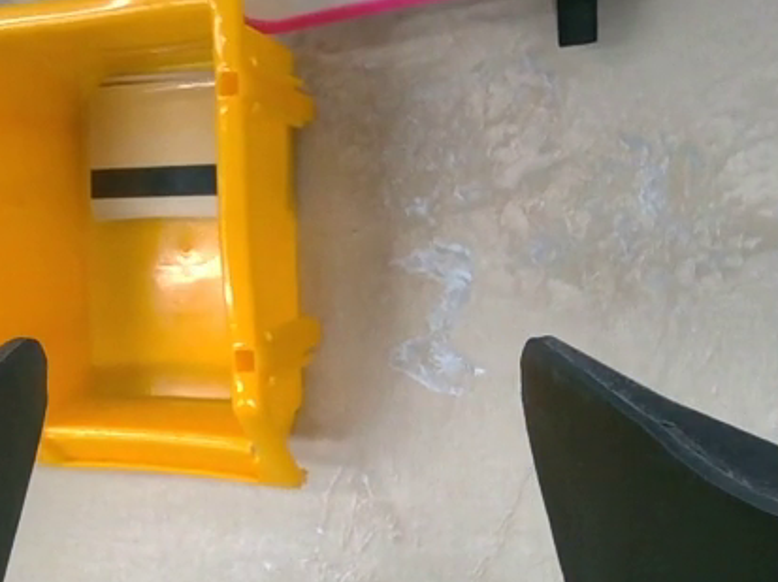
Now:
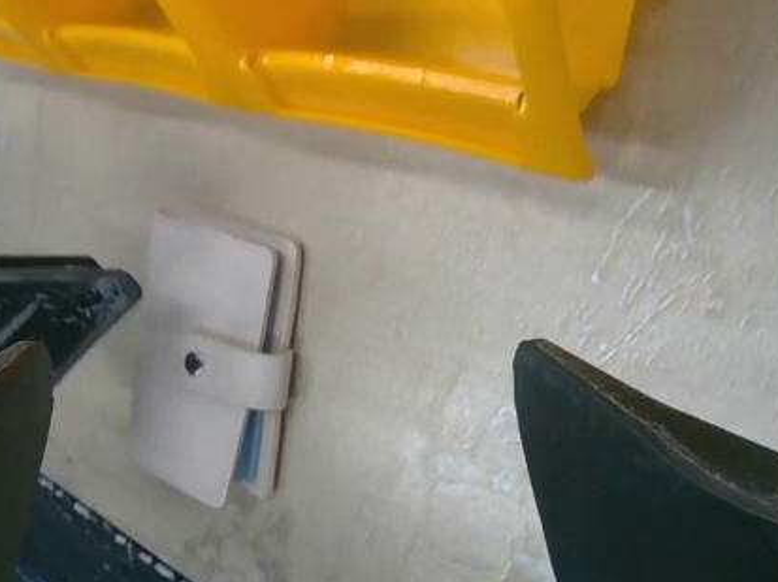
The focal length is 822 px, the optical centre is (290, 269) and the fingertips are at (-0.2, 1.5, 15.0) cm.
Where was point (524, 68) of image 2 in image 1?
[256, 440]
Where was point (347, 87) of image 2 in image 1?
[119, 445]
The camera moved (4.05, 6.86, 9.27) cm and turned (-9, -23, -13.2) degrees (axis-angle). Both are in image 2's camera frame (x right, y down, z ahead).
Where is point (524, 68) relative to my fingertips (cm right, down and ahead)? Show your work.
Match in image 1: (256, 440)
Lens distortion: small
Corrected for the turn = (256, 440) rotated by (9, 23, 13.2) degrees = (568, 341)
Shift in y = 341 − 68 = 273 px
Pixels from centre = 341 − 269 = 72 px
Depth = (focal length × move down − pixels from centre × move ahead) / shift = (822 × 6.86 − 72 × 9.27) / 273 = (5638.92 − 667.44) / 273 = 4971.48 / 273 = 18.2 cm
Right of the camera = (x − centre x) × depth / focal length = (524 − 290) × 18.2 / 822 = 5.2 cm
Down from the camera = (y − centre y) × depth / focal length = (68 − 269) × 18.2 / 822 = -4.5 cm
From the fingertips = (right, down, depth) − fingertips = (5.2, -4.5, 18.2) − (-0.2, 1.5, 15.0) = (5.4, -6.0, 3.2) cm
Between the fingers? no
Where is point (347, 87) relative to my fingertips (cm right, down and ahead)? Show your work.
Match in image 1: (119, 445)
Lens distortion: small
Corrected for the turn = (119, 445) rotated by (9, 23, 13.2) degrees = (431, 307)
Shift in y = 307 − 87 = 220 px
Pixels from centre = 307 − 269 = 38 px
Depth = (focal length × move down − pixels from centre × move ahead) / shift = (822 × 6.86 − 38 × 9.27) / 220 = (5638.92 − 352.26) / 220 = 5286.66 / 220 = 24.0 cm
Right of the camera = (x − centre x) × depth / focal length = (347 − 290) × 24.0 / 822 = 1.7 cm
Down from the camera = (y − centre y) × depth / focal length = (87 − 269) × 24.0 / 822 = -5.3 cm
From the fingertips = (right, down, depth) − fingertips = (1.7, -5.3, 24.0) − (-0.2, 1.5, 15.0) = (1.9, -6.8, 9.0) cm
Between the fingers? no
